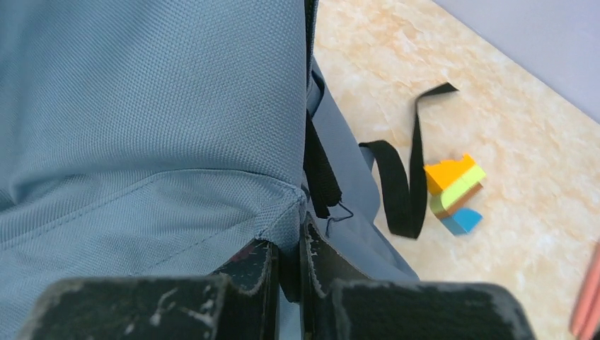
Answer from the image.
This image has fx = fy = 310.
What depth would a depth sensor at the camera report for the black strap at (396, 192) (cm)?
The black strap at (396, 192) is at a depth of 40.7 centimetres.
what is distance of the spot at (156, 189) to the camera
I need it in cm.
The z-distance from the camera to the spot at (156, 189) is 14.3 centimetres.
